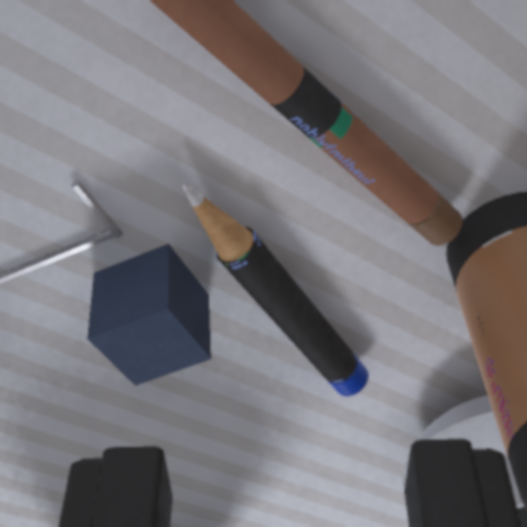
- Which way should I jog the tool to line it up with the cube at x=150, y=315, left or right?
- left
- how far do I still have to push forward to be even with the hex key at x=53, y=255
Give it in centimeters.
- 12.1 cm
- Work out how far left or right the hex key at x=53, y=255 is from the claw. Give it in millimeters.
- 70 mm to the left
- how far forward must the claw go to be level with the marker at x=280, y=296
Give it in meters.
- 0.116 m
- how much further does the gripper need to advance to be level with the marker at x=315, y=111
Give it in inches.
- 4.5 in
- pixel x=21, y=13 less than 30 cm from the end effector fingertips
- yes
